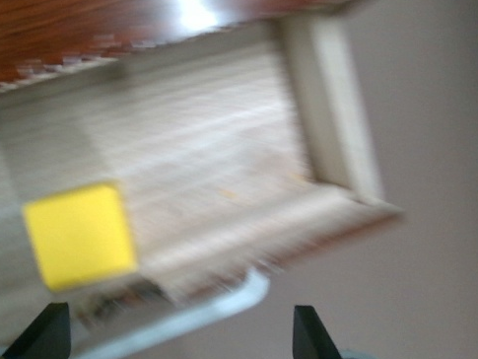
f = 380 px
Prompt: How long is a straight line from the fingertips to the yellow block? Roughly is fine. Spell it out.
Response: Three inches.

